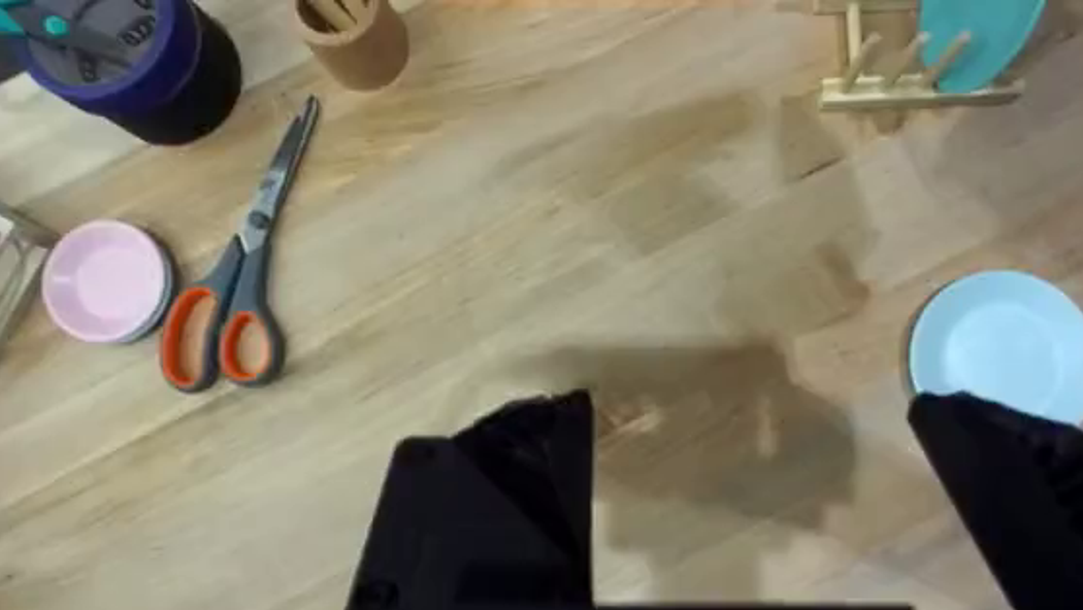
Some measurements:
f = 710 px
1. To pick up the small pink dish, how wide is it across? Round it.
9 cm
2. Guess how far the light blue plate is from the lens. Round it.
44 cm
